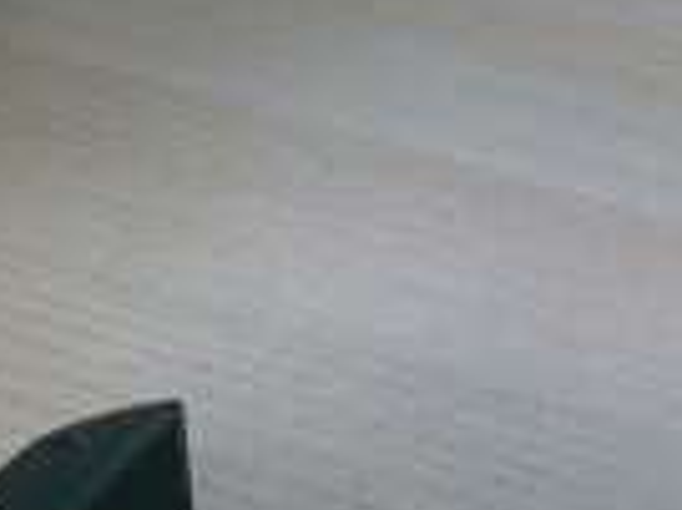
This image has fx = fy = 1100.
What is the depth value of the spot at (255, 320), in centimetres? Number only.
9.2
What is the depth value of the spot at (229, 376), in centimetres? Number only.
8.9
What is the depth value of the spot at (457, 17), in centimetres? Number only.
10.9
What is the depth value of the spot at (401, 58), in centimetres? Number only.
10.7
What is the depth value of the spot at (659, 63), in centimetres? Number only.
10.1
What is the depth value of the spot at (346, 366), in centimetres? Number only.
8.8
